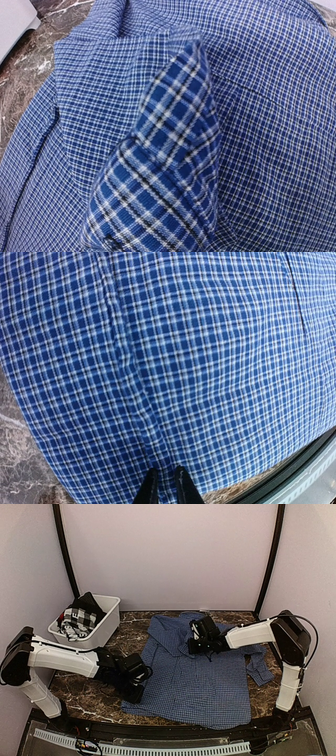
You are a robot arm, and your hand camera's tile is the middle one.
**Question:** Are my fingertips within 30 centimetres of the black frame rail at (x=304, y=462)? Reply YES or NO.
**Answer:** YES.

